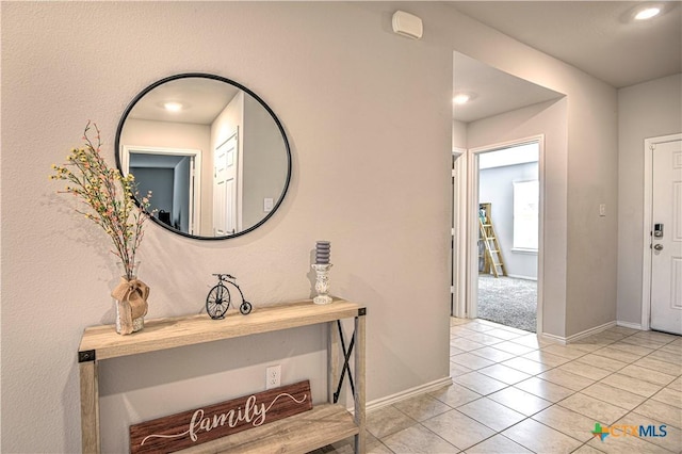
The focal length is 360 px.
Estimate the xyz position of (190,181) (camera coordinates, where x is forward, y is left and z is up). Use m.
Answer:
(1.74, 0.72, 0.22)

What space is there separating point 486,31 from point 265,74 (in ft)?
6.42

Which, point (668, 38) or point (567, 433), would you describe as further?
point (668, 38)

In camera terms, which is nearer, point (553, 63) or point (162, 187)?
point (162, 187)

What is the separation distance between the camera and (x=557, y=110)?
3588 millimetres

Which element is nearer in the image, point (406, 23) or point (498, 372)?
point (406, 23)

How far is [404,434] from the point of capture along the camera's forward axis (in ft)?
6.69

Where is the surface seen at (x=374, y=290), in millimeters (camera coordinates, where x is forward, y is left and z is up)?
(2281, -210, -397)

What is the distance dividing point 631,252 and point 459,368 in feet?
8.78

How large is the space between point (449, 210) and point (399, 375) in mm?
1186

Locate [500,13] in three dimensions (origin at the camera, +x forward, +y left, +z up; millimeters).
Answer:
(2678, -1169, 1568)

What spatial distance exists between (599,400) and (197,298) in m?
2.62

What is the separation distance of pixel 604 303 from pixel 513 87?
259 centimetres

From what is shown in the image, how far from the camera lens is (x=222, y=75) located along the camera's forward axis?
1780mm

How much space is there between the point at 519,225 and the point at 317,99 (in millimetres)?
7159

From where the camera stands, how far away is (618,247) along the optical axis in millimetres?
4168

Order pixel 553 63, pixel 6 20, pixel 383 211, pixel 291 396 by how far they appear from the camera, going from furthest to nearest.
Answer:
pixel 553 63
pixel 383 211
pixel 291 396
pixel 6 20

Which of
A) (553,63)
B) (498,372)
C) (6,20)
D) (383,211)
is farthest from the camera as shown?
(553,63)

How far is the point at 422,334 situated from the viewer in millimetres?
2512

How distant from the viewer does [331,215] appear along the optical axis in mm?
2105

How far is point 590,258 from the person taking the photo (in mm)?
3820

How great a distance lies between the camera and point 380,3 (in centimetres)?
227

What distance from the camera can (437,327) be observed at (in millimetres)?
2590
